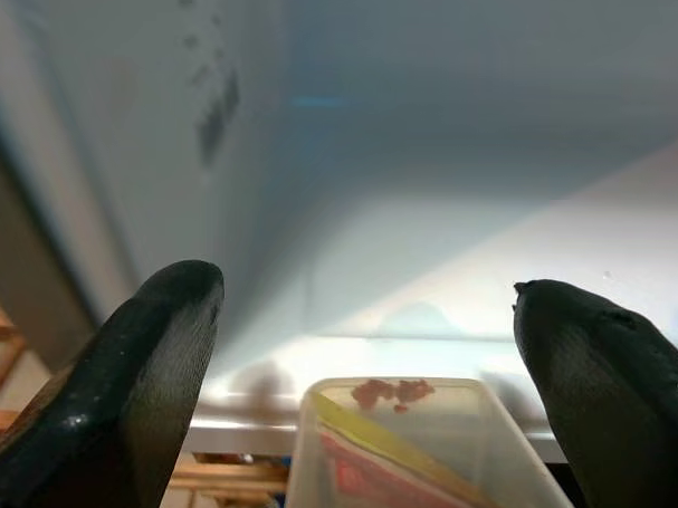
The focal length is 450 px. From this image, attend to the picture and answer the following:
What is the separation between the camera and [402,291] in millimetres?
162

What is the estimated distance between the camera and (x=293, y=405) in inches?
5.05

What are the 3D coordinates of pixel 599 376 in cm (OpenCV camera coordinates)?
(4.1, 1.9, 7.2)

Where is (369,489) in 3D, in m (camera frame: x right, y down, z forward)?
(0.007, 0.058, 0.111)

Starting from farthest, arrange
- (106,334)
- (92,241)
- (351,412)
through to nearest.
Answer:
(351,412) > (92,241) > (106,334)

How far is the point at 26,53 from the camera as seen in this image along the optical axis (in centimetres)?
7.2

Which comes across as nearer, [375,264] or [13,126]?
[13,126]

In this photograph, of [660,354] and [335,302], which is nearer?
[660,354]

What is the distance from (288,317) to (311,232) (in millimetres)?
41

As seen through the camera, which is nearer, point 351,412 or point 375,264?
point 351,412

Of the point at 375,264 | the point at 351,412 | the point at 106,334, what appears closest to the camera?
the point at 106,334

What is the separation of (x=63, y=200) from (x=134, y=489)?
5.4cm

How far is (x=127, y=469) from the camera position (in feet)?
0.201

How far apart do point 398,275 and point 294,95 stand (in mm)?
132

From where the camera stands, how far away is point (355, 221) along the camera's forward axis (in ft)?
0.609

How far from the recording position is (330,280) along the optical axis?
0.163 m

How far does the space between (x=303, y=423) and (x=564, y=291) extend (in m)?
0.077

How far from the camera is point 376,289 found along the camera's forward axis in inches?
6.38

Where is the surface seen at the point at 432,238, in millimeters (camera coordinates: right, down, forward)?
(38, -6, 182)

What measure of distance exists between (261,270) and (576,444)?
0.112 m

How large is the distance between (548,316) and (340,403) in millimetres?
66

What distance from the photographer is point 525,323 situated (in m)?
0.095

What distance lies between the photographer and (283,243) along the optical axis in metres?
0.172
